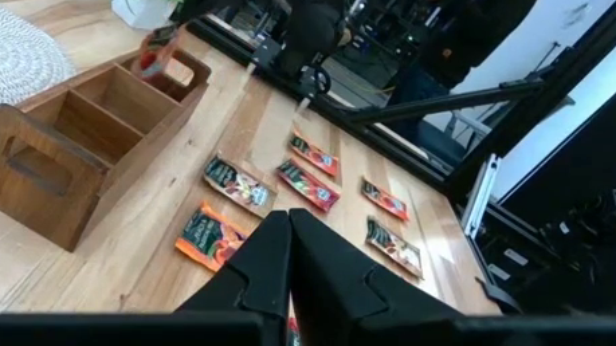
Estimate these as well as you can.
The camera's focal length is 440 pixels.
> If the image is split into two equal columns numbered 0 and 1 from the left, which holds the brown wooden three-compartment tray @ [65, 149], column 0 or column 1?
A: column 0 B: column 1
A
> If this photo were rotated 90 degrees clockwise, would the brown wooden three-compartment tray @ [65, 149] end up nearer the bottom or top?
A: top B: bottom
A
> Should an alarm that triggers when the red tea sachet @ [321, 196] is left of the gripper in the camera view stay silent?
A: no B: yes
B
